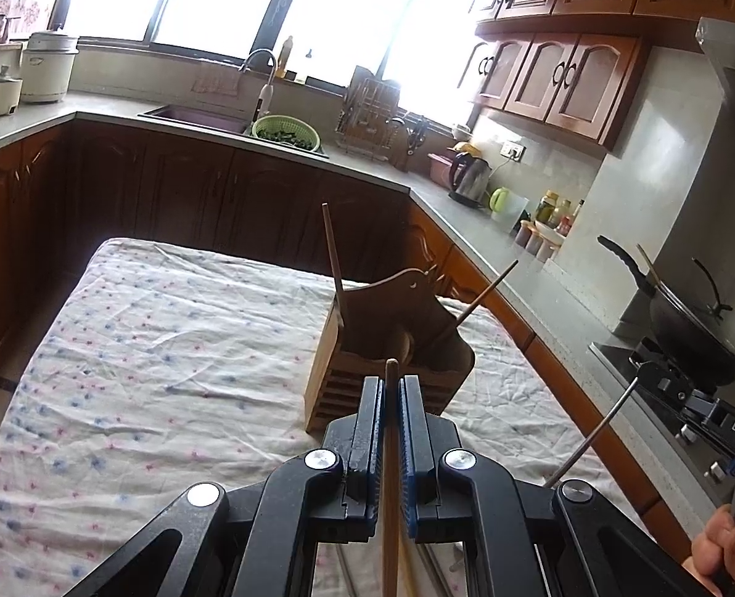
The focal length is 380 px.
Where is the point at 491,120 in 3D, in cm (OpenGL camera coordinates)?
(72.0, 105.1, -198.8)

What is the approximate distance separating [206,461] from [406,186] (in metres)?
1.366

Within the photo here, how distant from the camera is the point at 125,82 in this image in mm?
1424

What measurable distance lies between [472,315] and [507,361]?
5.71 inches

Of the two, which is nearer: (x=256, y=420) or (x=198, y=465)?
(x=198, y=465)

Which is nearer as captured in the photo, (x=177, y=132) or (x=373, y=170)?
(x=177, y=132)

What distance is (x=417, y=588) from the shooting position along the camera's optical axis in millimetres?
266

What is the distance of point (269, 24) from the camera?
5.239 feet

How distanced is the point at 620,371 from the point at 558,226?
80.3cm

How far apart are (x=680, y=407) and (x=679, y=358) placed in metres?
0.641

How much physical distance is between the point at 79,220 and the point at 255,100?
3.292 ft

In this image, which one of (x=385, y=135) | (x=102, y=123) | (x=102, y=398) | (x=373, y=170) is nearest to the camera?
(x=102, y=398)

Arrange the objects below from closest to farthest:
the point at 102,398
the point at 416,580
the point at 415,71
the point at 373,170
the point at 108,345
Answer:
the point at 416,580 < the point at 102,398 < the point at 108,345 < the point at 373,170 < the point at 415,71

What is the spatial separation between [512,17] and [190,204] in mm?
1559

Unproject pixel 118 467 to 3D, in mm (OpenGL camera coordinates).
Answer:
(-224, -151, -262)

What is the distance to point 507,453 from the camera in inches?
18.04

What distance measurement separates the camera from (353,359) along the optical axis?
34.8cm

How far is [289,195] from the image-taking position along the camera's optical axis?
4.666 feet

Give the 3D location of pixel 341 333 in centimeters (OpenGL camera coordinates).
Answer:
(-2.3, -3.1, -33.7)

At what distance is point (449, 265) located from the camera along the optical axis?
1162 millimetres

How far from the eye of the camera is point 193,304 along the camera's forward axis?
0.498 metres

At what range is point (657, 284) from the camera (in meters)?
0.719
